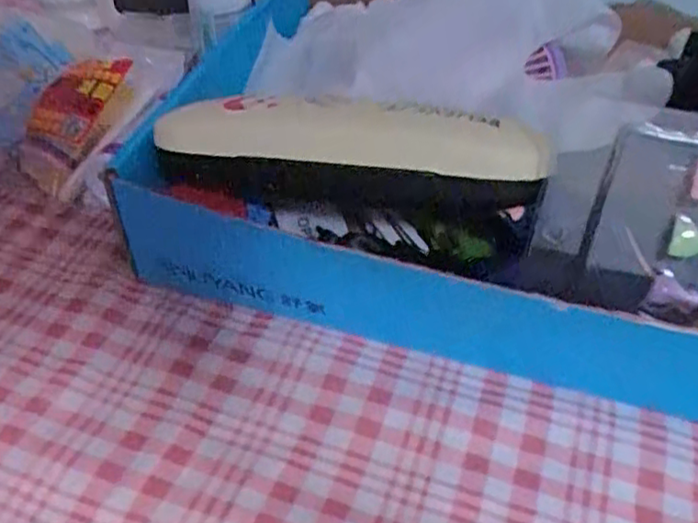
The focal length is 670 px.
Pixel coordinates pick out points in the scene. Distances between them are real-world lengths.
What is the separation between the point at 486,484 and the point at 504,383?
4.3 cm

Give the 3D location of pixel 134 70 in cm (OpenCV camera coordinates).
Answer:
(-10.0, -8.9, 31.2)

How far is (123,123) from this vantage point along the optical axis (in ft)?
0.933

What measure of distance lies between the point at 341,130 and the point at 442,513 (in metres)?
0.136

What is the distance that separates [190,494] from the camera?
22.3cm

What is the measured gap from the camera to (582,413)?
9.82 inches

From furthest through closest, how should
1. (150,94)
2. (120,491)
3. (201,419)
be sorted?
(150,94)
(201,419)
(120,491)

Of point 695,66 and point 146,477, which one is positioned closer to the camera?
point 146,477

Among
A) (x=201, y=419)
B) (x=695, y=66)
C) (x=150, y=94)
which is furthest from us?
(x=695, y=66)

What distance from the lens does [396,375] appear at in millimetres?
260

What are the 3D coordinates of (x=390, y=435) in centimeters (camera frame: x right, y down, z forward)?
(1.5, 6.3, 24.3)

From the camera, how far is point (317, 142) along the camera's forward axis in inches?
9.40

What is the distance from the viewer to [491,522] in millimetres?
221

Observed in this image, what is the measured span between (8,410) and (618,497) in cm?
21.8

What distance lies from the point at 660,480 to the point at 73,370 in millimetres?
219

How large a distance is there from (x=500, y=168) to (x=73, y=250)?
0.192 m

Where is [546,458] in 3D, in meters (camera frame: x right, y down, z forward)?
(0.070, 0.070, 0.239)

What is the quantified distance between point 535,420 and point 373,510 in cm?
7.0

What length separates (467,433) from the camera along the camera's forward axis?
0.797 ft

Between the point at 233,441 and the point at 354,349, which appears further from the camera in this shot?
the point at 354,349

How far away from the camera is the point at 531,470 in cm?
23.6

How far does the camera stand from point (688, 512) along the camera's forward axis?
0.224m
